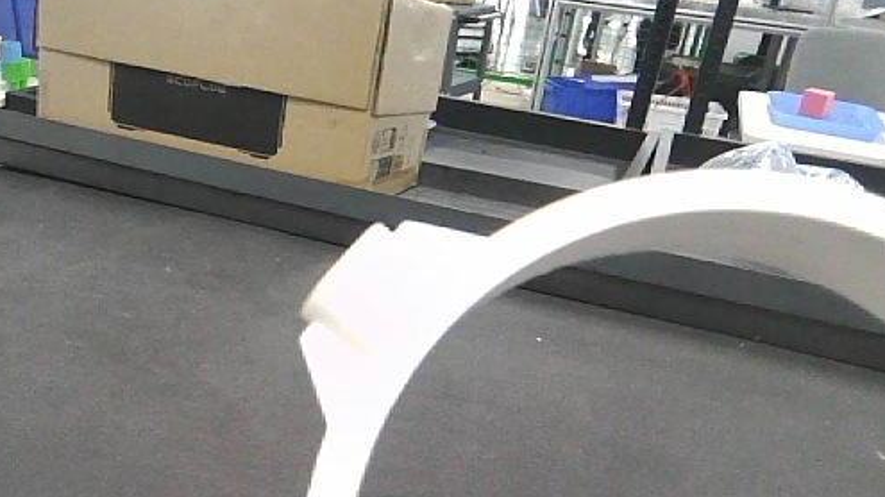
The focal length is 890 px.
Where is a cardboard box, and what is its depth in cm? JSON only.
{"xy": [308, 77], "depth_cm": 101.9}
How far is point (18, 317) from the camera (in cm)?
84.7
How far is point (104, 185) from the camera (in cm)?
116.6
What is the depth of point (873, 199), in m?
0.116
